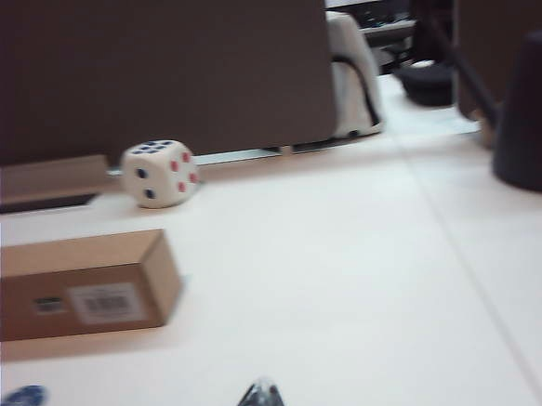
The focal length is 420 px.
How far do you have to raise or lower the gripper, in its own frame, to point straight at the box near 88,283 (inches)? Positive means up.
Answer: -6.0
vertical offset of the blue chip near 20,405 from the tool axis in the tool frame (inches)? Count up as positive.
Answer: -8.0
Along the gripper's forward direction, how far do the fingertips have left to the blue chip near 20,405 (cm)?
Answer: 13.2
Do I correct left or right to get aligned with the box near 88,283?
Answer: left
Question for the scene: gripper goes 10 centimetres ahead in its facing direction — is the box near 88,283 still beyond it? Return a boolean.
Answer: true
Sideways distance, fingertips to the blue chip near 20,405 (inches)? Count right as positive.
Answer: -8.1
